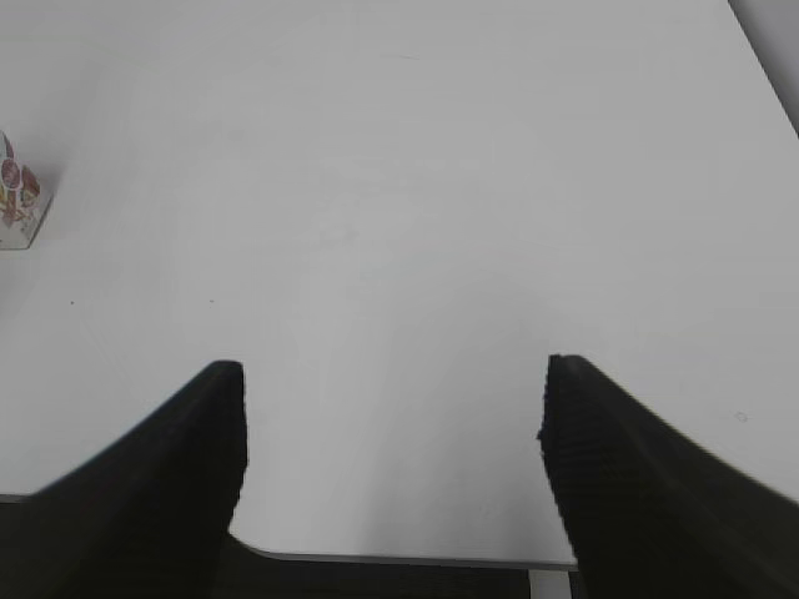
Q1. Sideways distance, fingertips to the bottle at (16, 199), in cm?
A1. Left 24.1 cm

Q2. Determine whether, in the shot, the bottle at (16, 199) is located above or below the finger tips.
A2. Above

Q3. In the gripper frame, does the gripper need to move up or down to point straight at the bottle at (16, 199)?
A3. Down

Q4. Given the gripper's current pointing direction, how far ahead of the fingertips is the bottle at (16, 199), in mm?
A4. 293 mm

